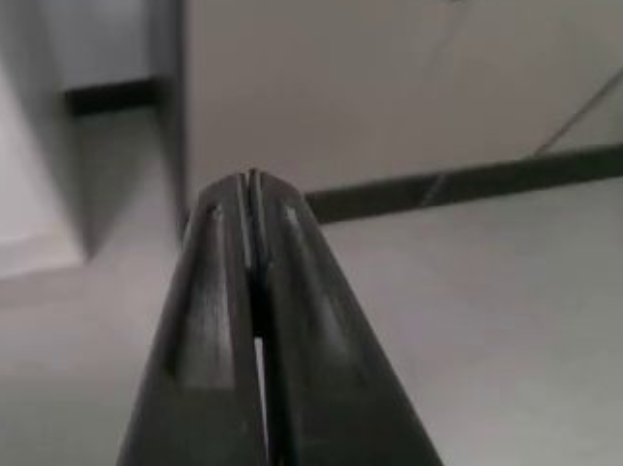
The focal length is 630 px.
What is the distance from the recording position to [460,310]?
3.920 ft

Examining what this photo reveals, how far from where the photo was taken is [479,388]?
117.1cm

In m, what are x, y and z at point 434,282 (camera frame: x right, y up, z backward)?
(0.216, -0.089, -1.199)

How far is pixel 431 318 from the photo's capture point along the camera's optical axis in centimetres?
117.9

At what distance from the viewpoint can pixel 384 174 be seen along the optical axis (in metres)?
1.061

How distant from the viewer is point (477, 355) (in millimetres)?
1183

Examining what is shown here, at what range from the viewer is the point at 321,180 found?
100.4cm

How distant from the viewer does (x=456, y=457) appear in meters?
1.130

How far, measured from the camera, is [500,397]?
3.865ft

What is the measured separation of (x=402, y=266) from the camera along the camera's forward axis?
3.905 ft
